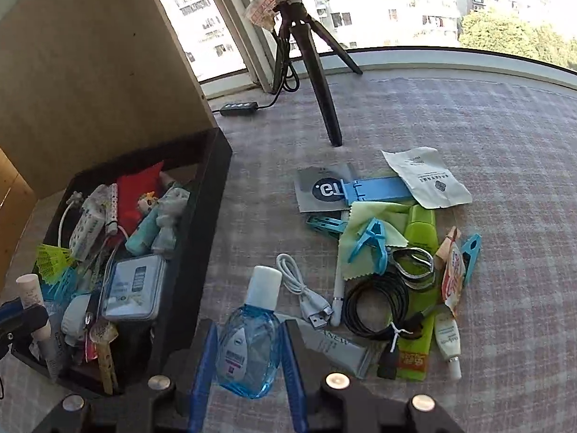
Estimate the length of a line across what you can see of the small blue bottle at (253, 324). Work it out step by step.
True size ≈ 5.4 cm
Edge pixels: (241, 396), (264, 266)
Size in pixels = √((264 - 241)² + (396 - 266)²) = 132 px
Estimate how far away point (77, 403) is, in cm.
6.2
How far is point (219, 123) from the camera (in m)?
0.442
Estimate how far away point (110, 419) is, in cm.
6.4
